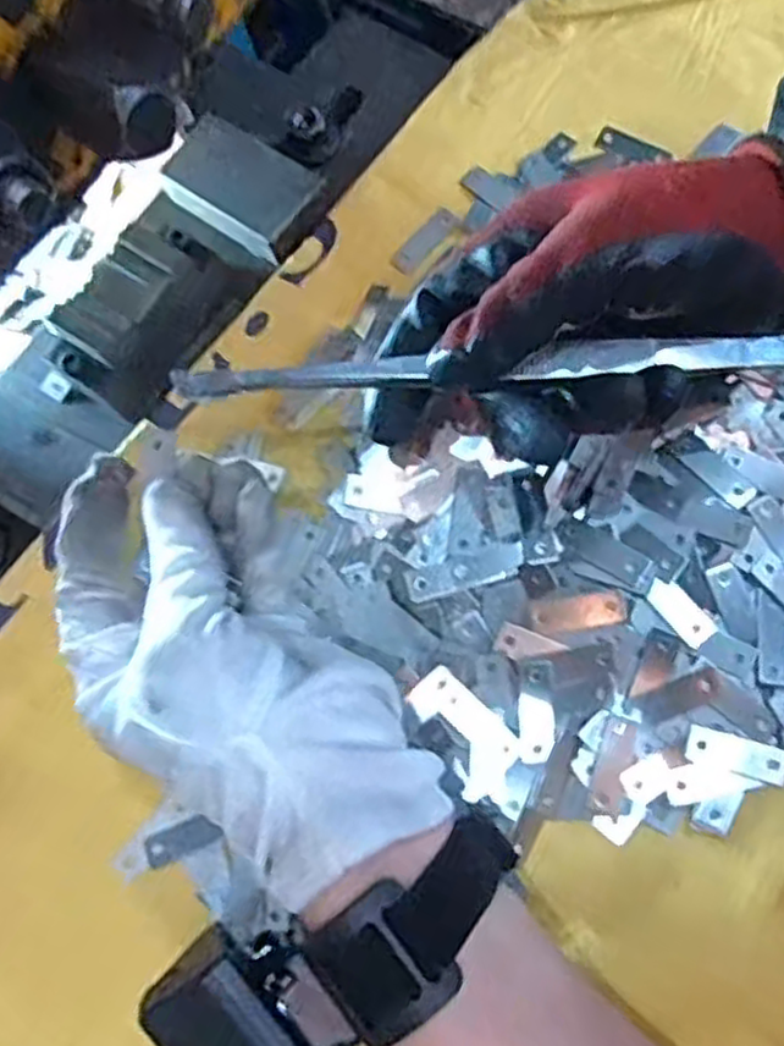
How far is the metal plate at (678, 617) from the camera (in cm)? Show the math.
Edge pixels: (654, 579), (708, 639)
Physical size ≈ 2.9 cm
Size in the image = sqrt((708 - 654)^2 + (639 - 579)^2) = 81 px
Focal length ≈ 860 px
Depth = focal length * physical size / size in the image = 860 * 2.9 / 81 = 30.8 cm
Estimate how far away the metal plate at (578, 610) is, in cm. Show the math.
Edge pixels: (531, 620), (627, 605)
Physical size ≈ 3.5 cm
Size in the image = sqrt((627 - 531)^2 + (620 - 605)^2) = 97 px
Depth = focal length * physical size / size in the image = 860 * 3.5 / 97 = 31.0 cm
